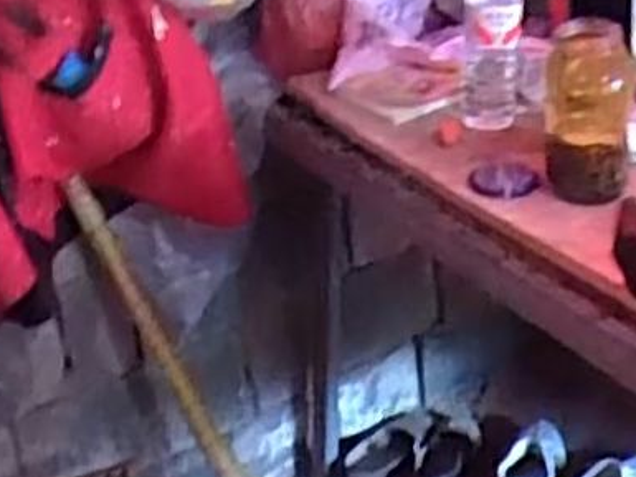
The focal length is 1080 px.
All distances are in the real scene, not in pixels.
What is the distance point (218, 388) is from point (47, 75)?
80.3cm

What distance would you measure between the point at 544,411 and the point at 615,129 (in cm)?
96.5

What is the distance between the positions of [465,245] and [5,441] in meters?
0.871

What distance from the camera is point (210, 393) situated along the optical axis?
6.194ft

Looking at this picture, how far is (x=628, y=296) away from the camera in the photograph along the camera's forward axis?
96.2 centimetres

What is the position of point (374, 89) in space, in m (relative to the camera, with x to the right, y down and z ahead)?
(0.073, -0.192, 1.376)

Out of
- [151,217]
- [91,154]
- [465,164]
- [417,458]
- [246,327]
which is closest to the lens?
[465,164]

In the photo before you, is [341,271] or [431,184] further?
[341,271]

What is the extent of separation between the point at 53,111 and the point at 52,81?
48 millimetres

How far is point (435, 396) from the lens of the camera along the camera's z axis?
7.126 feet

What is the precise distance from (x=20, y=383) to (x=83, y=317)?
0.568 ft

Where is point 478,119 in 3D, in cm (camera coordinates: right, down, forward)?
(19.7, -14.6, 130.9)

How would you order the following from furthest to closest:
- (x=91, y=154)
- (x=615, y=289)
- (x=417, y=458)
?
1. (x=417, y=458)
2. (x=91, y=154)
3. (x=615, y=289)

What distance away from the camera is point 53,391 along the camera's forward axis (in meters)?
1.708

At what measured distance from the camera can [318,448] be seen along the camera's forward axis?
82.07 inches

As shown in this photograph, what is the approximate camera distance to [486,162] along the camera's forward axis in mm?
1181

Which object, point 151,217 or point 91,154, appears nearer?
point 91,154

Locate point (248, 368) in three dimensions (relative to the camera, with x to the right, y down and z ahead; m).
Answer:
(-0.120, 0.226, 1.905)

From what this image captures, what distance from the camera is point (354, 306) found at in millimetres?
1979

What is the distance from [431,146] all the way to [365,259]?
2.215ft

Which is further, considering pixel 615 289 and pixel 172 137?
pixel 172 137

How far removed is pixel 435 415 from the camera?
2.145m

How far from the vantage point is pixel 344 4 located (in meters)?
1.456
